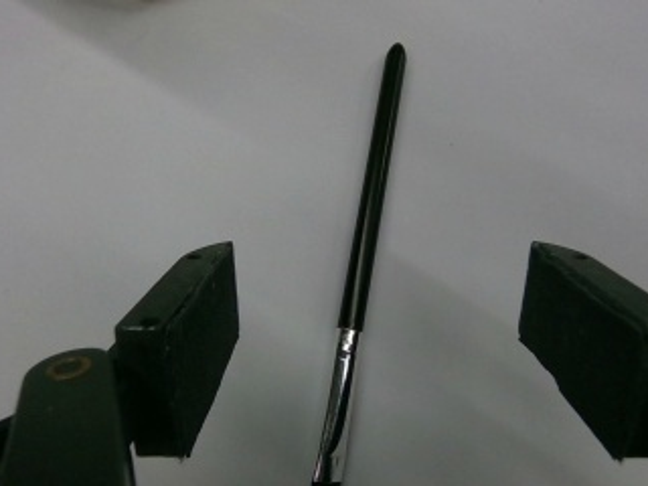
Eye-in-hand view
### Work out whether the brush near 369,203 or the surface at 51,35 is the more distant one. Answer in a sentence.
Of the pair the brush near 369,203 and the surface at 51,35, the one farther out is the surface at 51,35.

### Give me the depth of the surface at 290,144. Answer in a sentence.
Measured from the camera, the surface at 290,144 is 0.149 m away.

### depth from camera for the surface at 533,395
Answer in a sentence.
Relative to the camera, the surface at 533,395 sits at a depth of 0.125 m.

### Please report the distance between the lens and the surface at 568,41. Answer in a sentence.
In camera coordinates, the surface at 568,41 has a depth of 0.161 m.

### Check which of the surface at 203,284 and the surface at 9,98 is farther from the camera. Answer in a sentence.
Looking at the surface at 203,284 and the surface at 9,98, the one further back is the surface at 9,98.

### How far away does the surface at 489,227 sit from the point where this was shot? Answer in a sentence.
From the viewpoint of this photo, the surface at 489,227 is 0.140 m away.

